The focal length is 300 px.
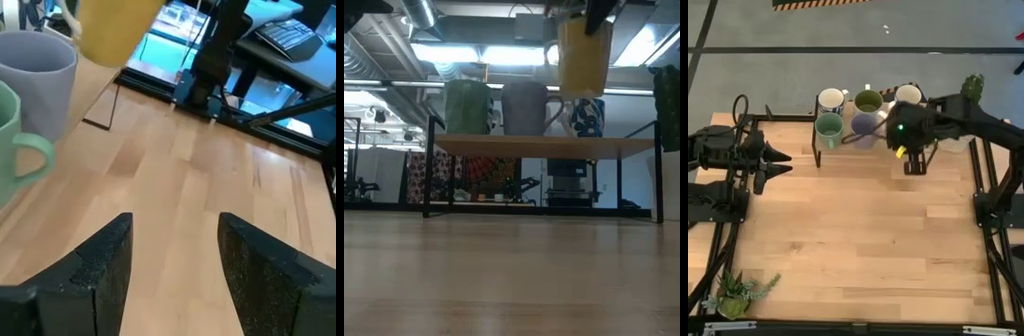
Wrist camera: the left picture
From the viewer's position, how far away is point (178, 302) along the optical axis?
0.417m

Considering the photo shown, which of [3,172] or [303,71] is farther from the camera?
[303,71]

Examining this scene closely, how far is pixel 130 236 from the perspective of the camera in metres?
0.091

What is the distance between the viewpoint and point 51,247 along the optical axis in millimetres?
413

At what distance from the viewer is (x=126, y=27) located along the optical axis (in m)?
0.333

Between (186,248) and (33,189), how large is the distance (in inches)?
10.37

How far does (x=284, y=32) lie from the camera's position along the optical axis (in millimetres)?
1244

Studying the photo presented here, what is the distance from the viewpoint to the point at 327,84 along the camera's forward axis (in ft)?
3.509

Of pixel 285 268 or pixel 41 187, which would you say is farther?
pixel 41 187

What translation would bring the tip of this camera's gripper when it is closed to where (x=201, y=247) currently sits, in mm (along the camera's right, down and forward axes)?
(51, 109, 388)

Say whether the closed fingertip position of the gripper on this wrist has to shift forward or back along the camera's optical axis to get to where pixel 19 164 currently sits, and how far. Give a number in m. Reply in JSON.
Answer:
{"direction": "forward", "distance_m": 0.199}

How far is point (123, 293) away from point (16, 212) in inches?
16.01

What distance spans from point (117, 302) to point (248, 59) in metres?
1.188

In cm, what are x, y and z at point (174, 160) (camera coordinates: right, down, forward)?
(1.1, -1.4, 63.2)

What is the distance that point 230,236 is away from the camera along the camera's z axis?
0.305 ft

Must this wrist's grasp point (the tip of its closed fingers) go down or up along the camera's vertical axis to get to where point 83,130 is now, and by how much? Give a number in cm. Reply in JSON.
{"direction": "up", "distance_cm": 9.8}

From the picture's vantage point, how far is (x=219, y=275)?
47.0 cm

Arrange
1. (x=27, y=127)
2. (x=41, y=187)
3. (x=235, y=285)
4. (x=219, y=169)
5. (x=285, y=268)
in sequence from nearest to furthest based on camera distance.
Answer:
1. (x=285, y=268)
2. (x=235, y=285)
3. (x=27, y=127)
4. (x=41, y=187)
5. (x=219, y=169)

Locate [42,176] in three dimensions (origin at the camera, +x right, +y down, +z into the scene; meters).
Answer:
(-0.110, 0.007, 0.256)

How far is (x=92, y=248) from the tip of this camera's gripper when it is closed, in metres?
0.042

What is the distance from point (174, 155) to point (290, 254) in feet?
1.880

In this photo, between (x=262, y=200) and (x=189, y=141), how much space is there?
0.670 ft

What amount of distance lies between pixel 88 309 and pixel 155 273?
403 mm

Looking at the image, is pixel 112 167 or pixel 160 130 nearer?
pixel 112 167

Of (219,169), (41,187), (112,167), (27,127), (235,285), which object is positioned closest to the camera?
(235,285)

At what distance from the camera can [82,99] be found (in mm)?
430

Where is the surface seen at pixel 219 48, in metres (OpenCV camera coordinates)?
(0.110, -0.259, 0.664)
